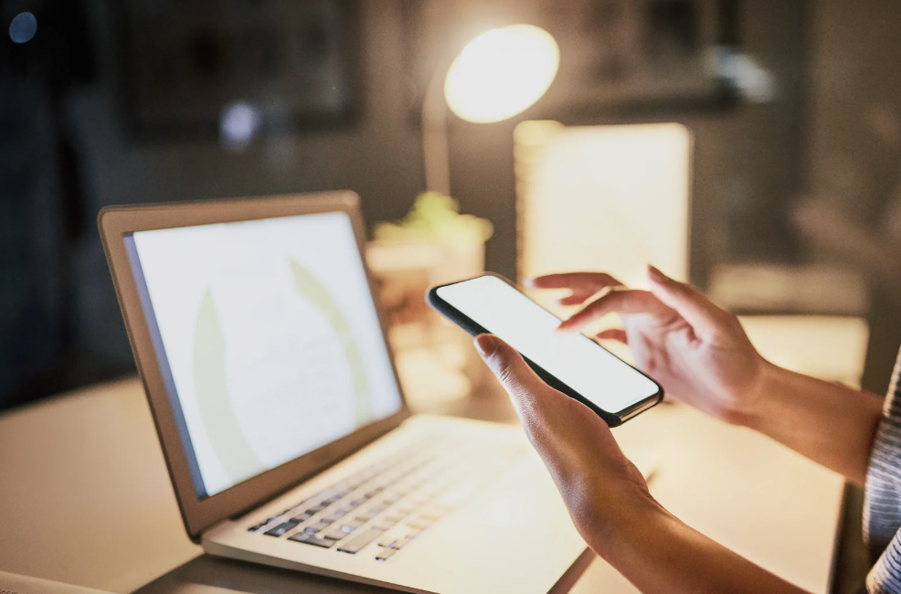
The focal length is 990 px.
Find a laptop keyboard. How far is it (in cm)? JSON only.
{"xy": [391, 498], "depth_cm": 59.5}
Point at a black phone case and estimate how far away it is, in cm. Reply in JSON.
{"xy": [539, 369], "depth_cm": 57.8}
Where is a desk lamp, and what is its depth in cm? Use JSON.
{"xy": [484, 89], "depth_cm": 96.2}
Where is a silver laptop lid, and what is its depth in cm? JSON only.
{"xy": [253, 342], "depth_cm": 62.0}
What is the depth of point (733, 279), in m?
1.239
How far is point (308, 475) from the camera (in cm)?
63.5
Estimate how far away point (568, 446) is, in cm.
50.8
